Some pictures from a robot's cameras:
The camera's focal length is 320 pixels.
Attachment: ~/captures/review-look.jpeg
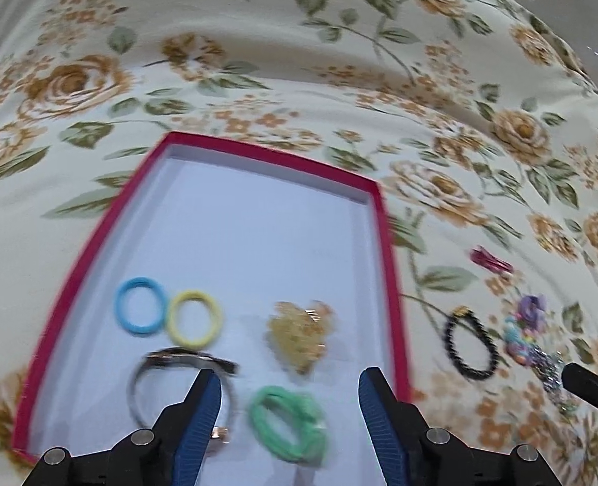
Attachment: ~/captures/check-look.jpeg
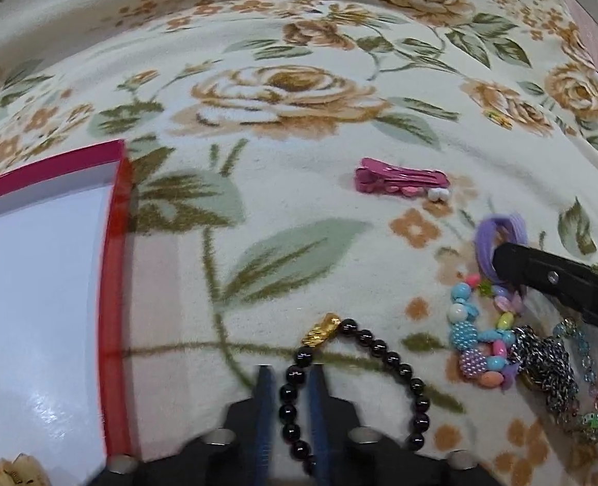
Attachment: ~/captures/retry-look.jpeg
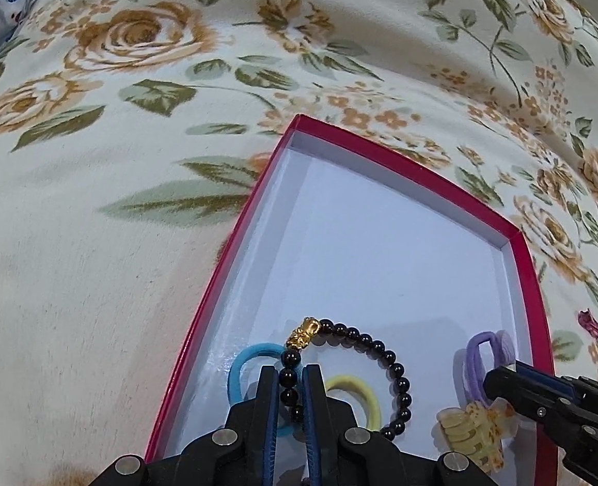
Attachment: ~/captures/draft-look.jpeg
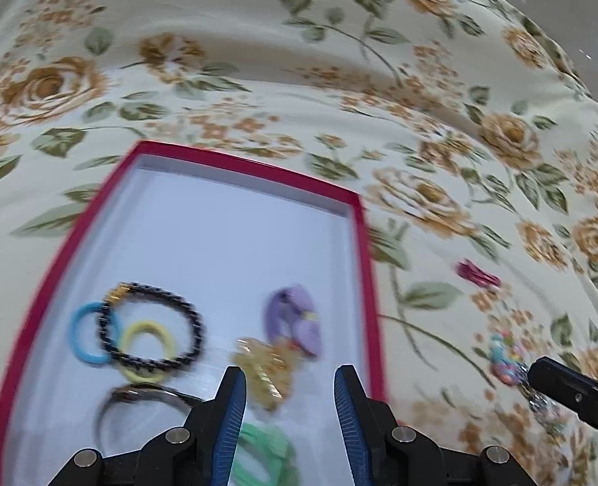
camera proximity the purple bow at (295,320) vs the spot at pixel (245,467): The spot at pixel (245,467).
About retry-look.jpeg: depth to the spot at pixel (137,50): 29.0 centimeters.
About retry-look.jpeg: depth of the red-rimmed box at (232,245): 13.7 centimeters.
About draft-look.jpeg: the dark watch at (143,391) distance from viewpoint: 14.4 centimeters.
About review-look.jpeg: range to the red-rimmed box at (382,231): 27.0 centimeters.
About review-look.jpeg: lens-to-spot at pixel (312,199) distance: 30.2 centimeters.
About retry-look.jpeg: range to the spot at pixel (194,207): 17.2 centimeters.
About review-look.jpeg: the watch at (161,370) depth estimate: 16.0 centimeters.
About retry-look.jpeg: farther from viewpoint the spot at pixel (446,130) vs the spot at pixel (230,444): The spot at pixel (446,130).
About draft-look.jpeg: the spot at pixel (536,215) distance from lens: 52.4 centimeters.
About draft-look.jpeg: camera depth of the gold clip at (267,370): 16.2 centimeters.
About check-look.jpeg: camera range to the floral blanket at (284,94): 22.4 centimeters.
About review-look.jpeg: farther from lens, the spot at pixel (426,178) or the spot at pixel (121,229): The spot at pixel (426,178).
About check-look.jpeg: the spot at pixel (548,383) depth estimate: 11.1 centimeters.
